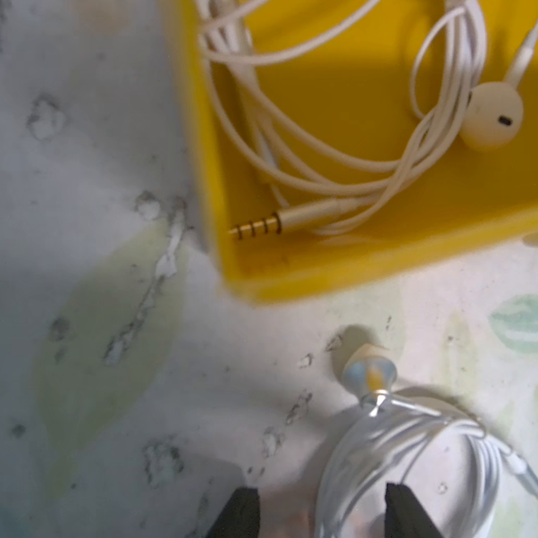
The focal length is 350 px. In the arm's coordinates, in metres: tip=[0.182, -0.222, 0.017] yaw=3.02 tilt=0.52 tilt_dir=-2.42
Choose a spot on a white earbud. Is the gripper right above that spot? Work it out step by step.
White earbud: pixel (492, 121)
Going straight down, the gripper lands at: (312, 476)
Error right in the image ≈ 0.044 m
Error up in the image ≈ 0.091 m
Image right, in the arm's axes = (cos(yaw), sin(yaw)) = (cos(3.02), sin(3.02)) = (-0.993, 0.121)
Image up, in the arm's axes = (-sin(yaw), cos(yaw)) = (-0.121, -0.993)
Move = error right × image right + error up × image up = 0.044 × (-0.993, 0.121) + 0.091 × (-0.121, -0.993) = (-0.055, -0.085) m
Target = tip + move = (0.182, -0.222) + (-0.055, -0.085) = (0.127, -0.307) m
Distance to move = √((-0.055)² + (-0.085)²) = 0.101 m
Lined up (within 0.02 m)? 0.101 ≥ 0.02, so no
